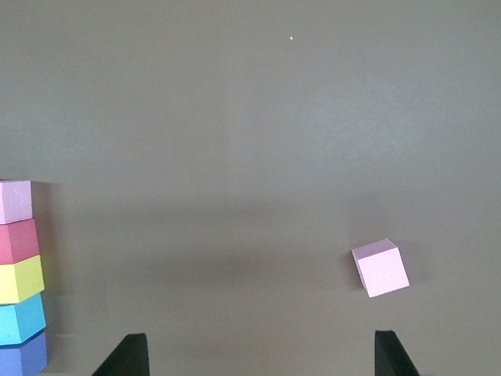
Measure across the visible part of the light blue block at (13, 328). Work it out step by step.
Actual size ≈ 6.1 cm
Opposite edges: (8, 304), (17, 343)
Apparent size = √((17 - 8)² + (343 - 304)²) = 40 px
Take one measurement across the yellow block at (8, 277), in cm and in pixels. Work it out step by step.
Actual size ≈ 5.8 cm
Opposite edges: (6, 264), (13, 303)
Apparent size = √((13 - 6)² + (303 - 264)²) = 40 px
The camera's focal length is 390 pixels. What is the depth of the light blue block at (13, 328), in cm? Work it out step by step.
Depth = focal length × actual size / apparent size = 390 × 6.1 / 40 = 59.5 cm
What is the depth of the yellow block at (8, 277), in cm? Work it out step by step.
Depth = focal length × actual size / apparent size = 390 × 5.8 / 40 = 56.5 cm
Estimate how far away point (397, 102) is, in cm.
58.7
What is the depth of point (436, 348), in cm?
62.5
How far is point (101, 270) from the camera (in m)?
0.627
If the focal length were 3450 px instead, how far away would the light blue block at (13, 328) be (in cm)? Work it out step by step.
Depth = focal length × actual size / apparent size = 3450 × 6.1 / 40 = 526.1 cm
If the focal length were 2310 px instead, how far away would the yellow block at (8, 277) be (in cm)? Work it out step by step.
Depth = focal length × actual size / apparent size = 2310 × 5.8 / 40 = 334.9 cm
